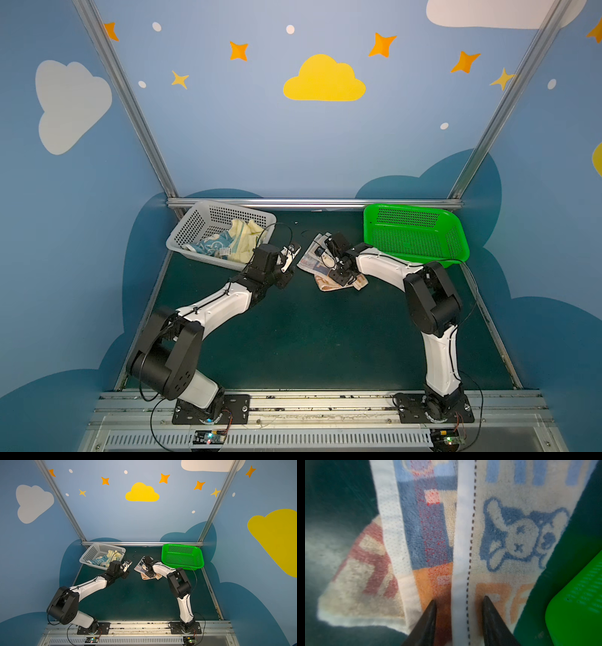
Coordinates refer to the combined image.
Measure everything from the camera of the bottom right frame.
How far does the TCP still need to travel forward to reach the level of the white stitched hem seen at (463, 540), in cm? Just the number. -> 2.0
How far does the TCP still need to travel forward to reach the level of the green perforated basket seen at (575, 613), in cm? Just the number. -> 1.8
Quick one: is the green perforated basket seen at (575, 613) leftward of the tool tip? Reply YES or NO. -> NO.
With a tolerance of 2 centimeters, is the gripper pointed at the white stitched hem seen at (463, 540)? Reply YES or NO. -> NO.
